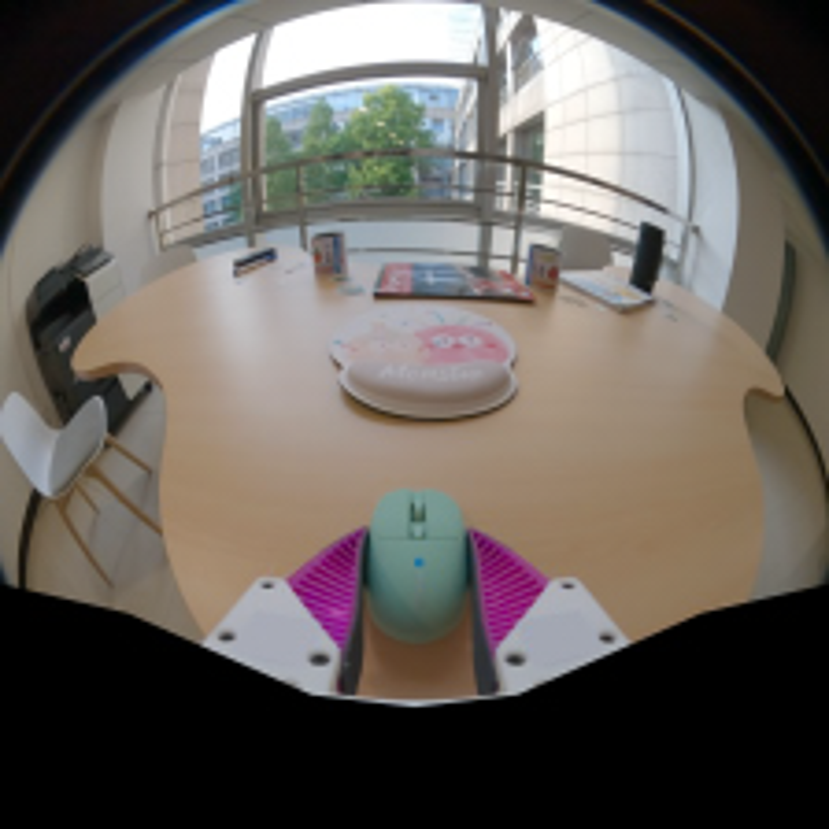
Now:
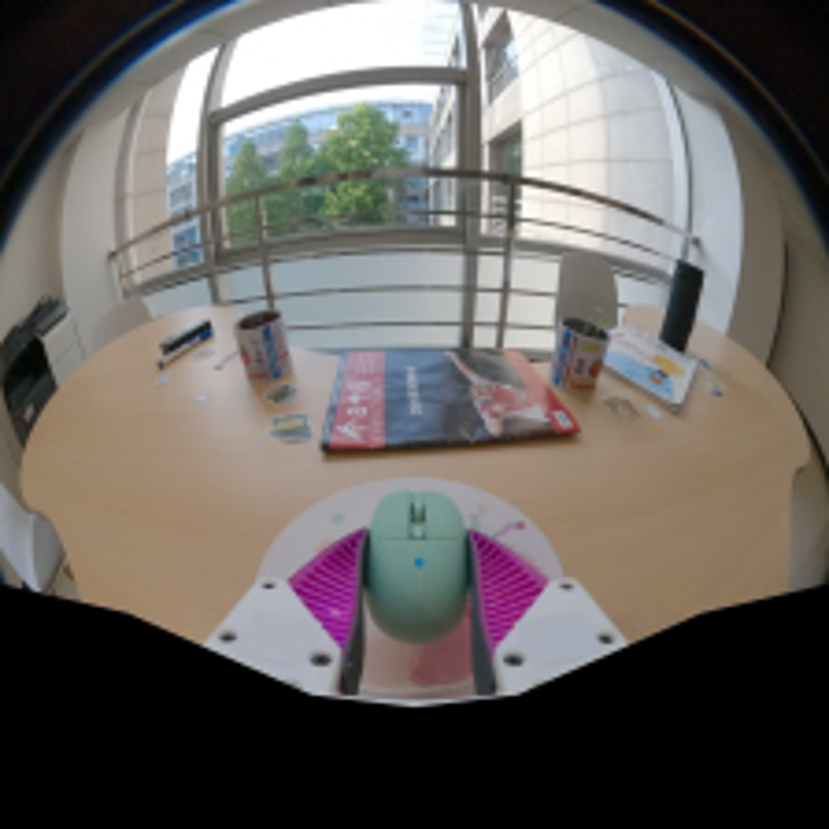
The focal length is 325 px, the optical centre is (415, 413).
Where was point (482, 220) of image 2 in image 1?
[497, 197]
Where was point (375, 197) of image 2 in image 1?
[400, 176]
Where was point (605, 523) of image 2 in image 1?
[547, 336]
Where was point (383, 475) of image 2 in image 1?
[409, 305]
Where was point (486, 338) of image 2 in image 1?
hidden
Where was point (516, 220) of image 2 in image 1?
[527, 199]
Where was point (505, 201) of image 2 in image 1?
[517, 182]
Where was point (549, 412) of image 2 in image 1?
[517, 292]
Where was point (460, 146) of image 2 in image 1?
[479, 132]
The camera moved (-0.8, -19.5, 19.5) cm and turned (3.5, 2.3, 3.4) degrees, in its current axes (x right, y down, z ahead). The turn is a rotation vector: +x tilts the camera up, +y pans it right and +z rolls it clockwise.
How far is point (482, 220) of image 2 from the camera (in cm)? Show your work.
Same point in image 1: (497, 197)
Lens distortion: too large to triangulate
Depth by eye ≈ 146.6 cm
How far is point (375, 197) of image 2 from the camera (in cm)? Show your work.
Same point in image 1: (400, 176)
Lens distortion: too large to triangulate
Depth by eye ≈ 141.7 cm
